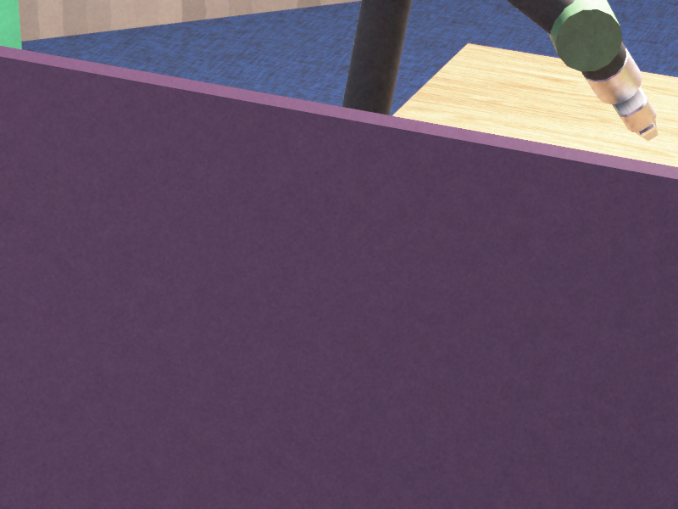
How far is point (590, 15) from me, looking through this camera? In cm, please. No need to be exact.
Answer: 252cm
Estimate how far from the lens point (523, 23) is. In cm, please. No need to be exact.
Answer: 548cm
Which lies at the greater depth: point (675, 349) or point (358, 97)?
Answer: Point (358, 97)
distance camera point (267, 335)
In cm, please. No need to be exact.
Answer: 178cm
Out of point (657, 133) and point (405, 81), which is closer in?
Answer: Point (657, 133)
